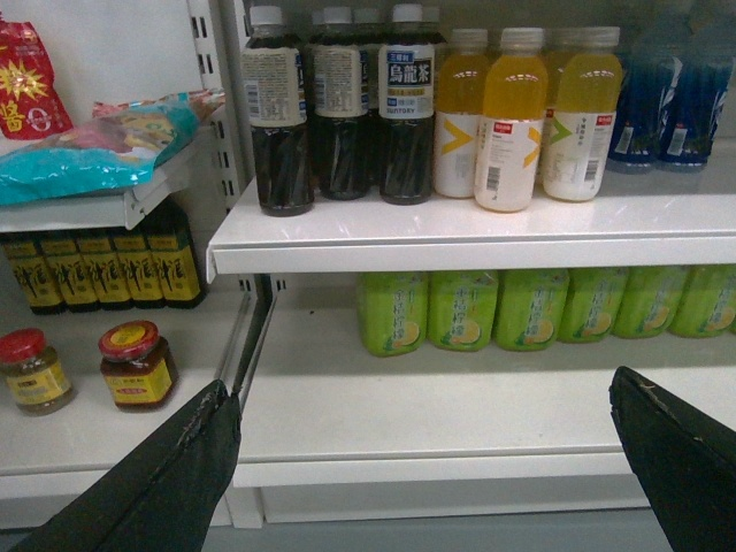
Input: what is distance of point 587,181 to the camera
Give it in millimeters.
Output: 545 millimeters.
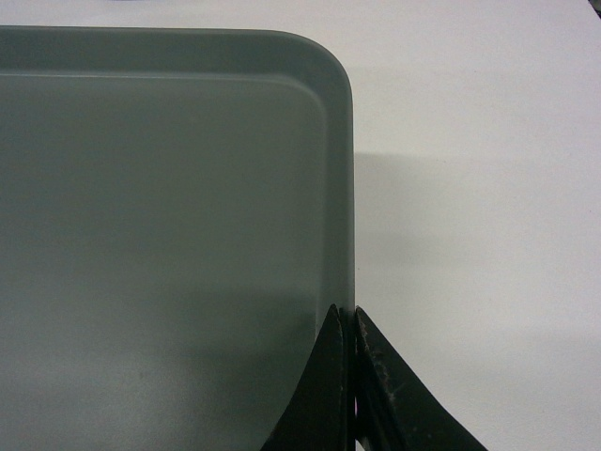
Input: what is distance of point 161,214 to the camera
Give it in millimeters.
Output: 126 millimeters.
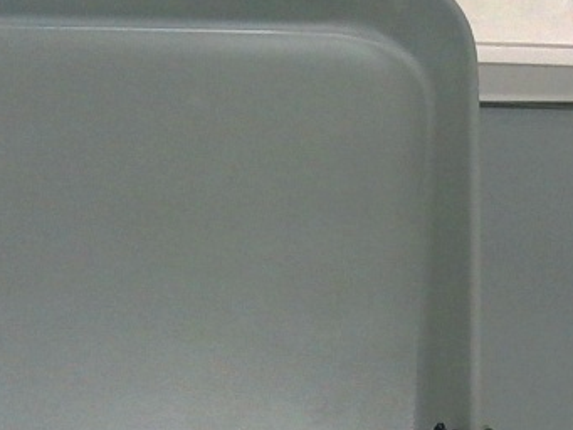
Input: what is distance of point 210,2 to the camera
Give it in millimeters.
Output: 162 millimeters.
